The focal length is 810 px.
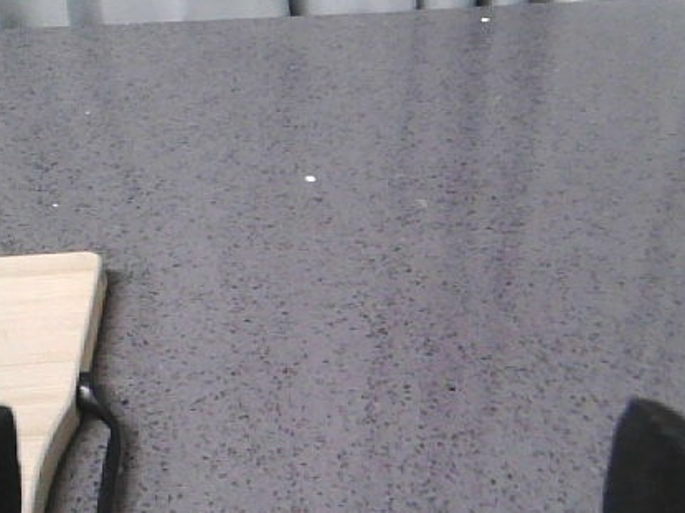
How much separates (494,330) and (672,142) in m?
0.222

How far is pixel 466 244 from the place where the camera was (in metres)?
0.452

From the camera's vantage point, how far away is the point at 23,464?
0.319m

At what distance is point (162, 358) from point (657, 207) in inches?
11.66

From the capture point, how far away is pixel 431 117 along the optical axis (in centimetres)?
55.8

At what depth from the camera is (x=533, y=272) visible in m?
0.433

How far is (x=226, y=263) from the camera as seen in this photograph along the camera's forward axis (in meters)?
0.440

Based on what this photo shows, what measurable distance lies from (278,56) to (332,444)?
37.4 centimetres

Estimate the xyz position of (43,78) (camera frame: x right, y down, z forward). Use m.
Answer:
(-0.225, -0.134, 0.606)

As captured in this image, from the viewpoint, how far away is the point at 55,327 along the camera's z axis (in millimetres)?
377

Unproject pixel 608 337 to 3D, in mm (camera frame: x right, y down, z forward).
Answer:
(129, 39, 397)

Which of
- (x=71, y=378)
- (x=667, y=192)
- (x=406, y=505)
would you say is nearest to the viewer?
(x=406, y=505)

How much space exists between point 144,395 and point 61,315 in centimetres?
5.7

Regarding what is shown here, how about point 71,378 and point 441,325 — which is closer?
point 71,378

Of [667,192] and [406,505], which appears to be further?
[667,192]

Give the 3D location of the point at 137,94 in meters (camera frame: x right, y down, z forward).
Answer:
(-0.149, -0.118, 0.585)

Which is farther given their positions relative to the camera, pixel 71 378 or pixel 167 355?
pixel 167 355

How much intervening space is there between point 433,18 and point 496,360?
0.387 meters

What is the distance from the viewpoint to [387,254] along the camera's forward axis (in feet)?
1.463

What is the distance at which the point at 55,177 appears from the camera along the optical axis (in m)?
0.505

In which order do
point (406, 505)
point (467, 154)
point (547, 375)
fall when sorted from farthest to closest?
point (467, 154)
point (547, 375)
point (406, 505)

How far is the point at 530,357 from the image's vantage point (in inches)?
15.25

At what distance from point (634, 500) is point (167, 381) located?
290 mm
